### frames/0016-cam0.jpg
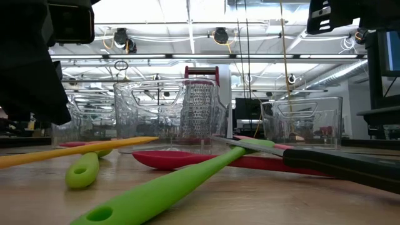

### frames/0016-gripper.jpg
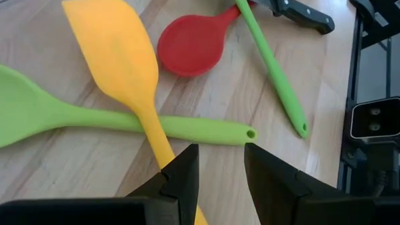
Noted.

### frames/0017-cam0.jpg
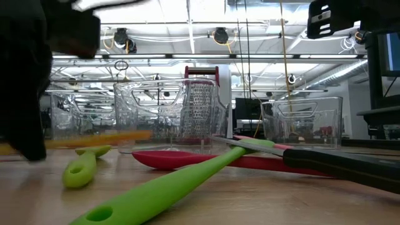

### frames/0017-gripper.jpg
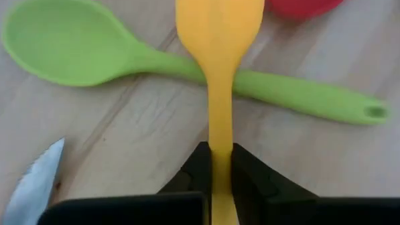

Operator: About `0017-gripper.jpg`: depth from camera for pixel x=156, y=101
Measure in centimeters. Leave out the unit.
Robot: 11.9
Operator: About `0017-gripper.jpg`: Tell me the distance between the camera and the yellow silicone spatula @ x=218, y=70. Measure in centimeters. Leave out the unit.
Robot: 9.6
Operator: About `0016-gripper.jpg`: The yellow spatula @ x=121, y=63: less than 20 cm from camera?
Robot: yes
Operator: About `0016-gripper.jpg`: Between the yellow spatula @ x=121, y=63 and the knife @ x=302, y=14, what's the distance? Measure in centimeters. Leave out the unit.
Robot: 19.2
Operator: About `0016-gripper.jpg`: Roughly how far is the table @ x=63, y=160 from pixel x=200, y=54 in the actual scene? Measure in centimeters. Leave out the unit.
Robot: 10.8
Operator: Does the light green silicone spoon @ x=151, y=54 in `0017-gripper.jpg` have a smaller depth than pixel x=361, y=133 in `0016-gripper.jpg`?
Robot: yes
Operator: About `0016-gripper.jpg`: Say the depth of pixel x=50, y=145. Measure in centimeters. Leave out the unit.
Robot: 11.4
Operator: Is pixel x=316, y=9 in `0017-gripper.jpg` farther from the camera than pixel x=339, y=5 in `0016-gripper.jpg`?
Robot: no
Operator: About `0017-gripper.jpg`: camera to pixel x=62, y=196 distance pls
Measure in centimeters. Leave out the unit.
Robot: 11.5
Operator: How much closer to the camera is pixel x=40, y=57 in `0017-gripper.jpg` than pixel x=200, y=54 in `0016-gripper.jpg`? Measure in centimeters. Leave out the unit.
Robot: 5.1
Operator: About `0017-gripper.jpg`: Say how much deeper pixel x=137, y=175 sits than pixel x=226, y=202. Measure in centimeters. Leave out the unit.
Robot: 2.4
